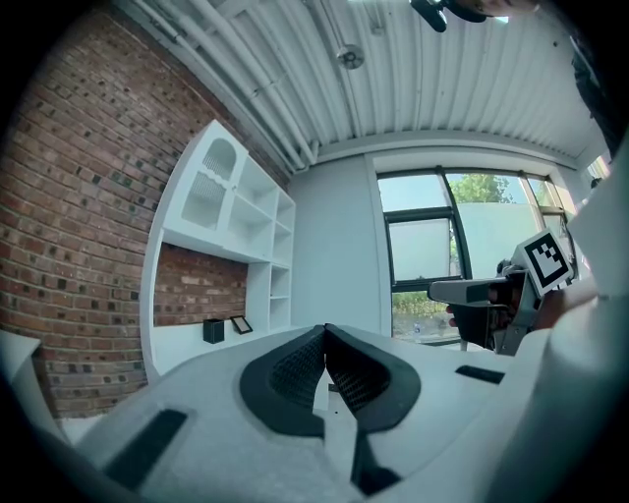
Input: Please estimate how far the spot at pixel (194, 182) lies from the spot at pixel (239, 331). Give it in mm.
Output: 889 mm
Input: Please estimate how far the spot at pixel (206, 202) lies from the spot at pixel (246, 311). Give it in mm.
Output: 804 mm
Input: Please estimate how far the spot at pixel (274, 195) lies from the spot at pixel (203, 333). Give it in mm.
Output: 1078 mm
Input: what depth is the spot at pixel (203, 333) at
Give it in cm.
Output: 63.1 cm
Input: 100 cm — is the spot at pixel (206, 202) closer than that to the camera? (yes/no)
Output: Yes
